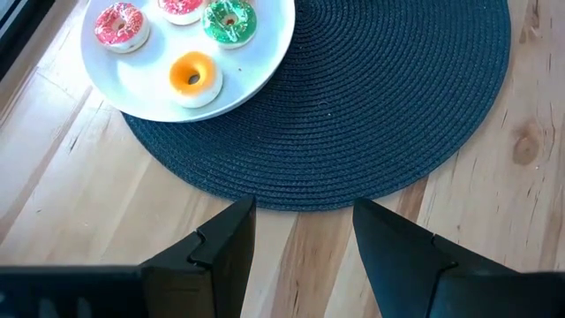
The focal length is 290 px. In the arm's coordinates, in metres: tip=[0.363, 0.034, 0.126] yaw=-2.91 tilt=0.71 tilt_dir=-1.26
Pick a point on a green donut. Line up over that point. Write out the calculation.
Green donut: pixel (230, 18)
Where the gripper would land: (308, 240)
Error right in the image: about -0.064 m
Error up in the image: about 0.189 m
Image right, in the arm's axes = (cos(yaw), sin(yaw)) = (cos(-2.91), sin(-2.91)) = (-0.973, -0.230)
Image up, in the arm's axes = (-sin(yaw), cos(yaw)) = (0.230, -0.973)
Move = error right * image right + error up * image up = -0.064 * (-0.973, -0.230) + 0.189 * (0.230, -0.973) = (0.106, -0.169) m
Target = tip + move = (0.363, 0.034) + (0.106, -0.169) = (0.469, -0.135) m
Distance to move = sqrt(0.106^2 + (-0.169)^2) = 0.199 m
Lined up to begin with (within 0.02 m)? 0.199 >= 0.02, so no
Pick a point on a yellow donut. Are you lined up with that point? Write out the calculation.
Yellow donut: pixel (197, 93)
Where the gripper would land: (308, 240)
Error right in the image: about -0.090 m
Error up in the image: about 0.117 m
Image right, in the arm's axes = (cos(yaw), sin(yaw)) = (cos(-2.91), sin(-2.91)) = (-0.973, -0.230)
Image up, in the arm's axes = (-sin(yaw), cos(yaw)) = (0.230, -0.973)
Move = error right * image right + error up * image up = -0.090 * (-0.973, -0.230) + 0.117 * (0.230, -0.973) = (0.114, -0.093) m
Target = tip + move = (0.363, 0.034) + (0.114, -0.093) = (0.477, -0.059) m
Distance to move = sqrt(0.114^2 + (-0.093)^2) = 0.147 m
Lined up (within 0.02 m)? 0.147 >= 0.02, so no
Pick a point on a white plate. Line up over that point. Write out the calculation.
White plate: pixel (128, 75)
Where the gripper would land: (308, 240)
Error right in the image: about -0.163 m
Error up in the image: about 0.148 m
Image right, in the arm's axes = (cos(yaw), sin(yaw)) = (cos(-2.91), sin(-2.91)) = (-0.973, -0.230)
Image up, in the arm's axes = (-sin(yaw), cos(yaw)) = (0.230, -0.973)
Move = error right * image right + error up * image up = -0.163 * (-0.973, -0.230) + 0.148 * (0.230, -0.973) = (0.193, -0.107) m
Target = tip + move = (0.363, 0.034) + (0.193, -0.107) = (0.556, -0.073) m
Distance to move = sqrt(0.193^2 + (-0.107)^2) = 0.221 m
Lined up to begin with (within 0.02 m)? 0.221 >= 0.02, so no
